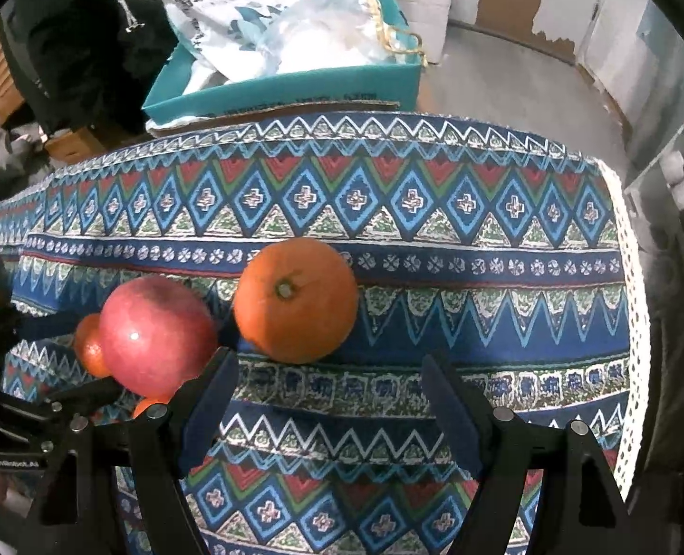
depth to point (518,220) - 17.1 cm
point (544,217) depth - 16.7 cm
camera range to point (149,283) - 13.0 cm
